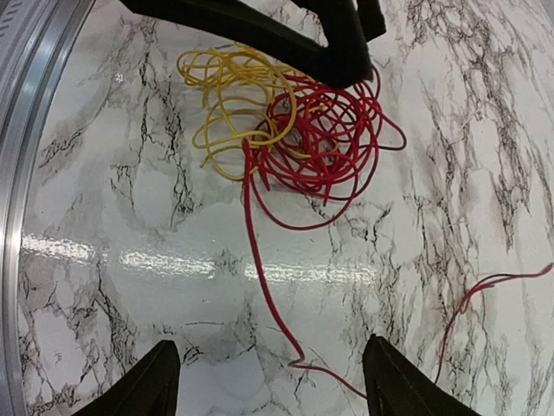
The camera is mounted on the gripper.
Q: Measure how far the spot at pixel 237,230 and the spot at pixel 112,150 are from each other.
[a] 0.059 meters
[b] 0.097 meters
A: [b] 0.097 meters
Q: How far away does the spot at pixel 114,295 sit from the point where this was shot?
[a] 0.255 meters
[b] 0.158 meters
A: [b] 0.158 meters
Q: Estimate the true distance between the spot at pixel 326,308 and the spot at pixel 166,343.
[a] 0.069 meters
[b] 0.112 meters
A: [b] 0.112 meters
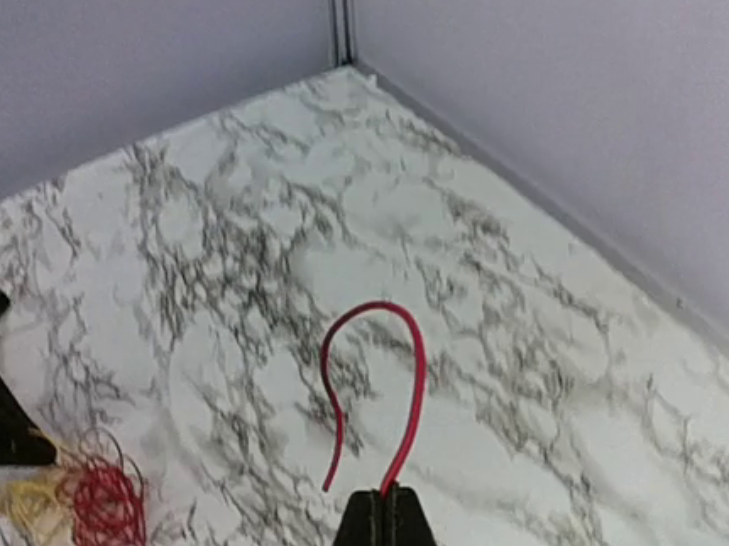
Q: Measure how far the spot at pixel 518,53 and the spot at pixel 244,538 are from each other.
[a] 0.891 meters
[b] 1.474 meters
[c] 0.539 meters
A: [c] 0.539 meters
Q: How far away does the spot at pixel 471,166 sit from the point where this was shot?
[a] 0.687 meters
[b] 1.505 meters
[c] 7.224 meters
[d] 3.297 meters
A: [a] 0.687 meters
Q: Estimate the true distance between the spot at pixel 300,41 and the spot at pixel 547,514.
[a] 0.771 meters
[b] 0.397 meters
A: [a] 0.771 meters
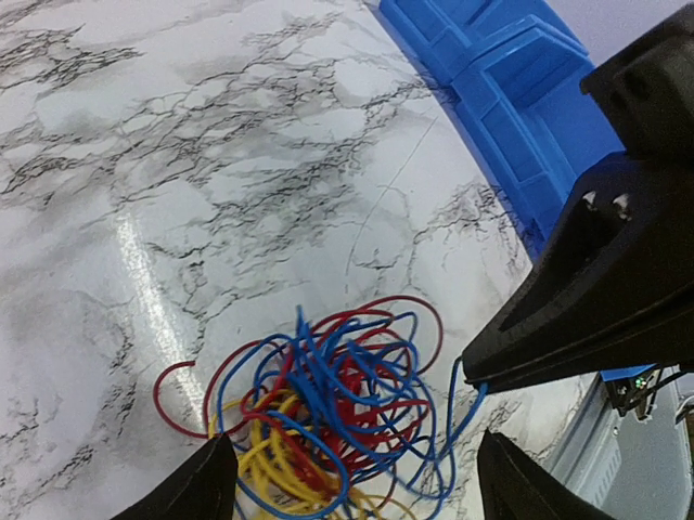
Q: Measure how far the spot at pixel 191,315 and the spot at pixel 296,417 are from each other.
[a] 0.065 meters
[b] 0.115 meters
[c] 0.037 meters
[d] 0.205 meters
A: [a] 0.065 meters
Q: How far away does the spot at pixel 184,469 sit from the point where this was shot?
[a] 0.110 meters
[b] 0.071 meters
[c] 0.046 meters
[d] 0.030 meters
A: [b] 0.071 meters
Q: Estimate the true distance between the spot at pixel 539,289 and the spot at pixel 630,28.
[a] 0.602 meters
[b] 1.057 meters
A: [a] 0.602 meters
